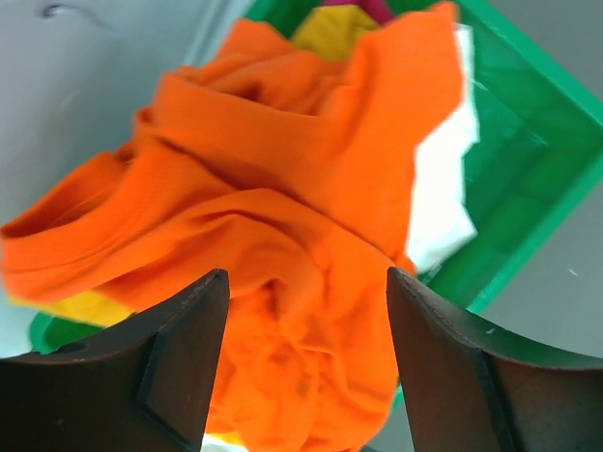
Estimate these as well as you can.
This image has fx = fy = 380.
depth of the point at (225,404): 7.8 inches
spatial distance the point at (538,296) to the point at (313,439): 9.0 inches
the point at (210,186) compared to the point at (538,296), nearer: The point at (210,186)
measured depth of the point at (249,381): 7.8 inches
